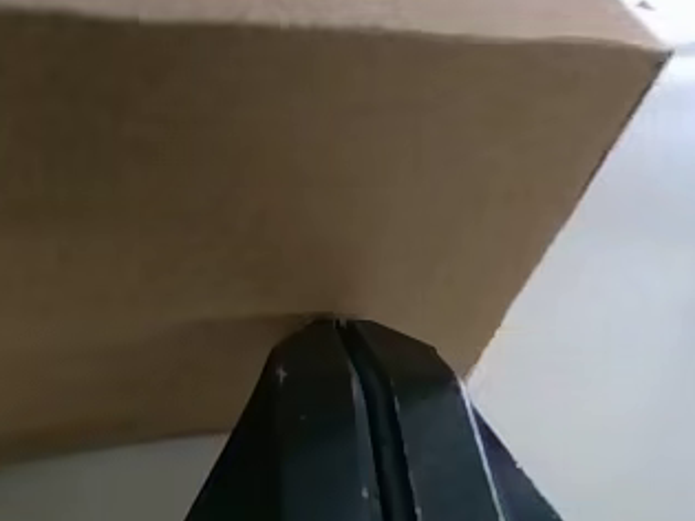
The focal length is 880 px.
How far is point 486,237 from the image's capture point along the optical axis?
0.315 feet

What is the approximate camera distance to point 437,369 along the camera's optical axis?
8.1 centimetres

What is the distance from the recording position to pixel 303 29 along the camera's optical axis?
0.067 m

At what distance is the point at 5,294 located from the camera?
0.245 feet

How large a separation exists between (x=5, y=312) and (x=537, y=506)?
0.158 ft

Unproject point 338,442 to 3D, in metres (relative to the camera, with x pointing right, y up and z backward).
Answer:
(-0.001, -0.014, -0.069)

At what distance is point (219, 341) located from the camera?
9.1 cm

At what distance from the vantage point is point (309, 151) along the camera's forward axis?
76 millimetres

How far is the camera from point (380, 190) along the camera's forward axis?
84 millimetres

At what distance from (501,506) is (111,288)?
0.039 metres

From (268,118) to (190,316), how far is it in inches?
0.96

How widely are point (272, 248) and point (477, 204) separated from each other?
22 mm

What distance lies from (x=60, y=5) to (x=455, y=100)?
0.036m

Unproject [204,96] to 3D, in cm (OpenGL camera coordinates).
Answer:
(-1.1, 1.3, -6.7)

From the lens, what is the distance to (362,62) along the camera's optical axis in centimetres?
7.1

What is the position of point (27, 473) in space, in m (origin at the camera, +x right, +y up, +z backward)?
(-0.036, -0.024, -0.095)

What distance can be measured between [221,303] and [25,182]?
1.01 inches

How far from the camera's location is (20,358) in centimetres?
8.2
